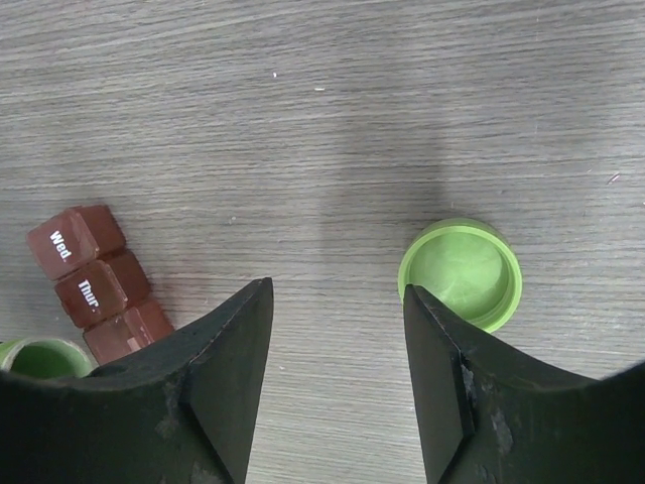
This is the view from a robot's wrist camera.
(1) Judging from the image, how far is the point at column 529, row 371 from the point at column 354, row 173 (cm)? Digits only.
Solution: 13.4
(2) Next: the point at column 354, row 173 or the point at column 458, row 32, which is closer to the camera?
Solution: point at column 458, row 32
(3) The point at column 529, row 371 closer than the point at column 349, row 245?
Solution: Yes.
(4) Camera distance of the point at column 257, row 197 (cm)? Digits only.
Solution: 21.1
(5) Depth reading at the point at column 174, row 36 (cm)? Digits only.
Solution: 20.5
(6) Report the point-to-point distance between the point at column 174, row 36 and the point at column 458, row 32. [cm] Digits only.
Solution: 12.8
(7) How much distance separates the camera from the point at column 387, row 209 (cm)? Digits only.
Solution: 19.3
